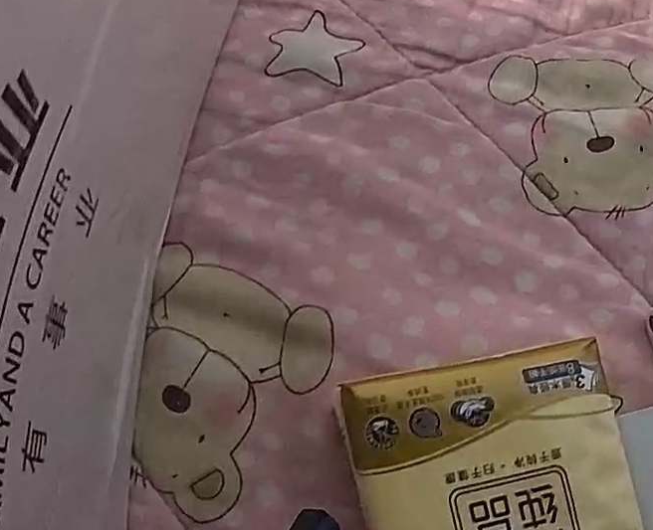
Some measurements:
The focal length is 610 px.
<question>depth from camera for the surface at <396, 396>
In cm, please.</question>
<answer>About 11.2 cm.</answer>
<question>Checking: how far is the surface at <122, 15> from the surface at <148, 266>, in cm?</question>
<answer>About 5.9 cm.</answer>
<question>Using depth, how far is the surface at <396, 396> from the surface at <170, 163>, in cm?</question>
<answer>About 8.3 cm.</answer>
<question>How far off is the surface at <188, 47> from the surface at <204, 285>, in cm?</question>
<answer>About 6.1 cm.</answer>
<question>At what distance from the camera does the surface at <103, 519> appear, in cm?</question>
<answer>About 11.5 cm.</answer>
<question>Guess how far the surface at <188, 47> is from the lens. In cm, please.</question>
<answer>About 14.9 cm.</answer>
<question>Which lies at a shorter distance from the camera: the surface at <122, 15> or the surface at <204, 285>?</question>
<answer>The surface at <122, 15>.</answer>
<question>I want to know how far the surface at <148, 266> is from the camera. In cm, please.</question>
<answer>About 14.3 cm.</answer>
